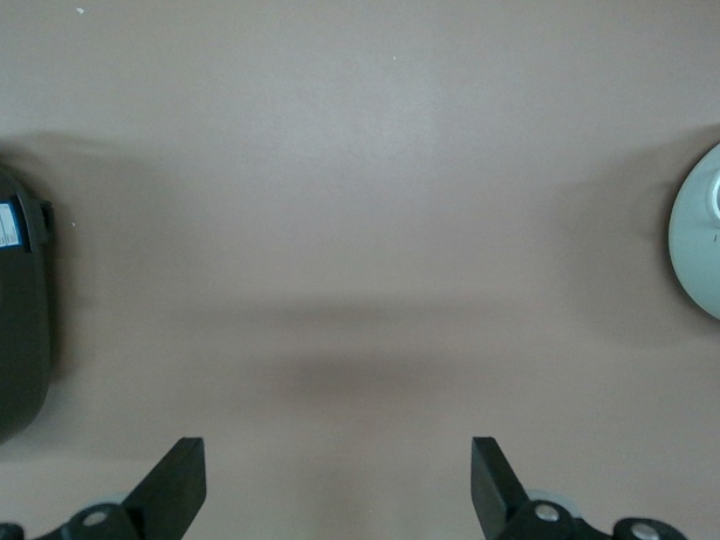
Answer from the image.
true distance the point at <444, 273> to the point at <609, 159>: 9.5 inches
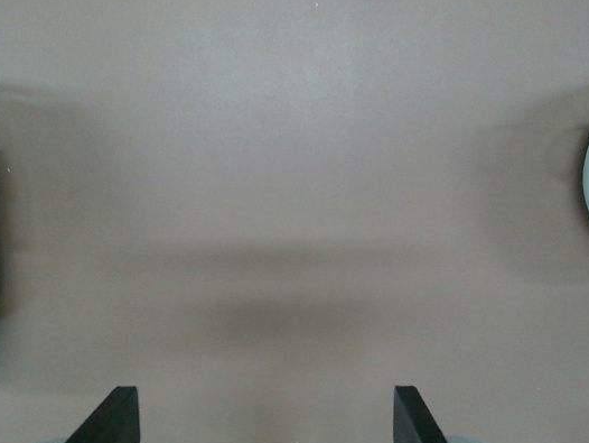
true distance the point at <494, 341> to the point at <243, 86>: 18.7 inches
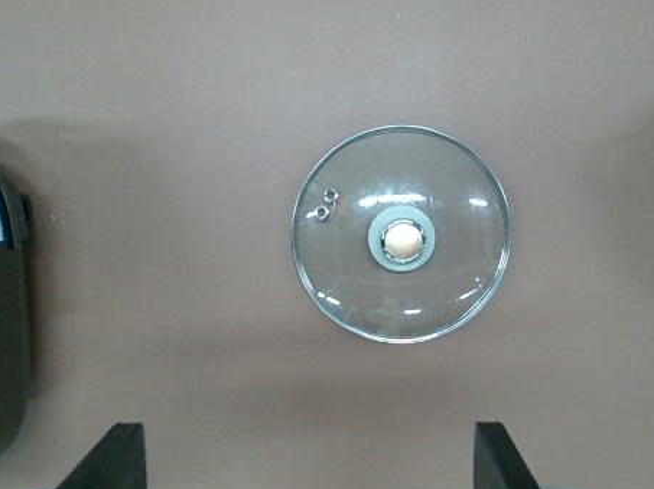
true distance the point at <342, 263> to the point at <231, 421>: 8.7 inches
